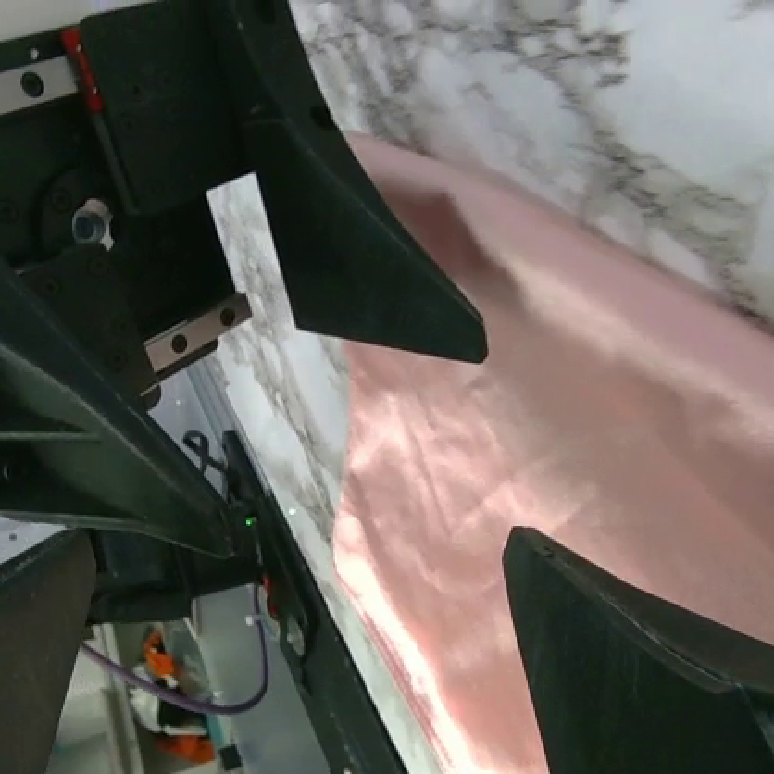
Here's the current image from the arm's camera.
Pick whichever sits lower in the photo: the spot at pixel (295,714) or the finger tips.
The spot at pixel (295,714)
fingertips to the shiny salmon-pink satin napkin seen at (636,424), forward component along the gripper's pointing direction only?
4.4 centimetres
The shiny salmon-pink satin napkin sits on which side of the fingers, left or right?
Right
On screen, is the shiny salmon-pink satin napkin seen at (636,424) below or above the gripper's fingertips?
Above
